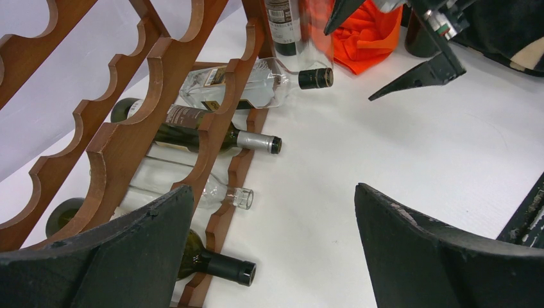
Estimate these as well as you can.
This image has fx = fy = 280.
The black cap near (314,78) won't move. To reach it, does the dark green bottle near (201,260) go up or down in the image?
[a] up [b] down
a
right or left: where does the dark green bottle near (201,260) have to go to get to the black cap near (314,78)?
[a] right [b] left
a
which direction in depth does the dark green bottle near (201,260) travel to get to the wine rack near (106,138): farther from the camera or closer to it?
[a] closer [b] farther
a
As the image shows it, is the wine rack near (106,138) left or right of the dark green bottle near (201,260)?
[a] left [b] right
a
